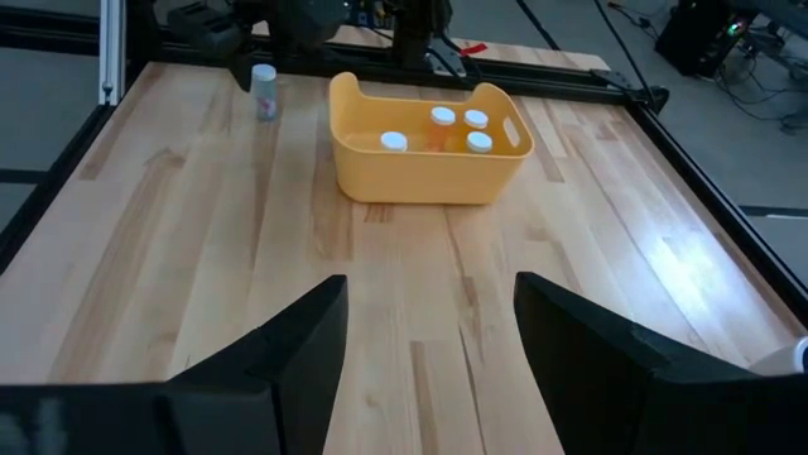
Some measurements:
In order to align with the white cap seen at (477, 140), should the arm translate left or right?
I'm going with right.
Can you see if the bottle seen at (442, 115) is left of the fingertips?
no
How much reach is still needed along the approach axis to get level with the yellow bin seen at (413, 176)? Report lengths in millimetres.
Still 288 mm.
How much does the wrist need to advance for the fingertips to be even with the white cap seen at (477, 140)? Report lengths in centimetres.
Close to 32.7 cm.
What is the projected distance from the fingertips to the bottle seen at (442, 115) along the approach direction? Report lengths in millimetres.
Still 362 mm.
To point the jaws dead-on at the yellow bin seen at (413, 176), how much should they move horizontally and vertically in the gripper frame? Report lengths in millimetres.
Go 1 mm left and 39 mm down.
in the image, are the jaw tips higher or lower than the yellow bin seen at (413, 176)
In the image, the jaw tips appear lower than the yellow bin seen at (413, 176).
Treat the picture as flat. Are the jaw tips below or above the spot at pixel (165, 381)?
In the picture, the jaw tips are above the spot at pixel (165, 381).
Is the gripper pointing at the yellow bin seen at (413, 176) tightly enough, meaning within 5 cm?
yes
